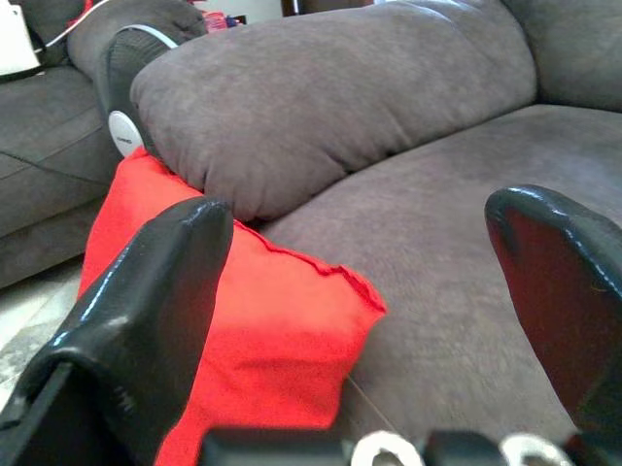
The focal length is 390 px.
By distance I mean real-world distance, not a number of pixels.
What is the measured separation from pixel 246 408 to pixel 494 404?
0.16m

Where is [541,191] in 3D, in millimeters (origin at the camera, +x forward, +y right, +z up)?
(88, 52, 8)

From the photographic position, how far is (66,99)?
0.86 metres

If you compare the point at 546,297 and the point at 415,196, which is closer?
the point at 546,297

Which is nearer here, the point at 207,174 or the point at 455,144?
the point at 207,174

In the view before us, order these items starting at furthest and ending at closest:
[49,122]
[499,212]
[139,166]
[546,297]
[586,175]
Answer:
[49,122]
[139,166]
[586,175]
[499,212]
[546,297]

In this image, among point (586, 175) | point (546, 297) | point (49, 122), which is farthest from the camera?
point (49, 122)

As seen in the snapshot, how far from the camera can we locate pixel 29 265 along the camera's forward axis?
92.1cm

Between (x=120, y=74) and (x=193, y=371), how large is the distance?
75.8 centimetres

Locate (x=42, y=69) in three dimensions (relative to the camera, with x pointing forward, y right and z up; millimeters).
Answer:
(1028, -695, 408)

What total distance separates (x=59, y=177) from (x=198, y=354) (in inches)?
36.37

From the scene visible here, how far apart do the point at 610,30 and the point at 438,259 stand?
43.8 centimetres

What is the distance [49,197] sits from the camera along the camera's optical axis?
33.47 inches

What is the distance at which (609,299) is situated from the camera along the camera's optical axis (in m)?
0.06

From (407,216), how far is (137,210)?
25.6cm

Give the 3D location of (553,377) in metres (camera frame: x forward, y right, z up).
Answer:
(0.078, 0.049, -0.030)

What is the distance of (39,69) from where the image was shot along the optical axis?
101.8 centimetres

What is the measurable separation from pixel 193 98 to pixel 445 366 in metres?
0.33

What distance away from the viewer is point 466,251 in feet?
1.02

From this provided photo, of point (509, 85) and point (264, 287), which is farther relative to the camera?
point (509, 85)

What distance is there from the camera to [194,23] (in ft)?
2.88

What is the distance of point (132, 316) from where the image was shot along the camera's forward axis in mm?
58

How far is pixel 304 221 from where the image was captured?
1.309 feet
